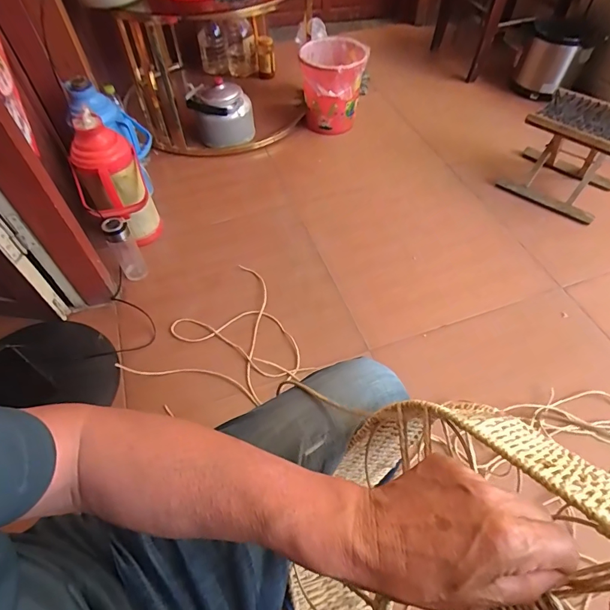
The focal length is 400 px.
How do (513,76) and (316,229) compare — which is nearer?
(316,229)

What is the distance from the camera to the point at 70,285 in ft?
3.31

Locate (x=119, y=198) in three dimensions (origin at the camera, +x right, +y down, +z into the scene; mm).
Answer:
(-483, -279, 1048)

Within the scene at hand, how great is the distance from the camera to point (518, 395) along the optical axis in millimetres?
1056

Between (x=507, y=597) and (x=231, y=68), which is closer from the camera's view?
(x=507, y=597)

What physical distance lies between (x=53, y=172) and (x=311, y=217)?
2.375 feet

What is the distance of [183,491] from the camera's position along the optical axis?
0.29 metres

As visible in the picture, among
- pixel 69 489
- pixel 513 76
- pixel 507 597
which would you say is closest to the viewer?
pixel 507 597

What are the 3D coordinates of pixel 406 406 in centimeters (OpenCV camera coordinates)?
(9.5, 9.5, 37.8)

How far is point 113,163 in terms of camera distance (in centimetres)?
100.3

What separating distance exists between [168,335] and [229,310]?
167 millimetres

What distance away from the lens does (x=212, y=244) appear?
1.24 m

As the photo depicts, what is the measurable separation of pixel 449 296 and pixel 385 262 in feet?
0.66

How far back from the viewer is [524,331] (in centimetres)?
108.5

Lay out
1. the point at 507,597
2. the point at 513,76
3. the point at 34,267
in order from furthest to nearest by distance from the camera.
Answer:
the point at 513,76, the point at 34,267, the point at 507,597

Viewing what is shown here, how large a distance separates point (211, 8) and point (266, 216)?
60.4cm

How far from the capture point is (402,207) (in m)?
1.29

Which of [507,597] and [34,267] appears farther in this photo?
[34,267]

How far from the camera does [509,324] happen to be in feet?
3.57

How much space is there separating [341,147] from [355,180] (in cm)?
17.8

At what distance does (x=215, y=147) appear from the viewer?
1477mm

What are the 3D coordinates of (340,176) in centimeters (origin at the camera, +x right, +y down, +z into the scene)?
(11.9, -43.5, 136.2)

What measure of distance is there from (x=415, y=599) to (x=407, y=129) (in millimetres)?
1628
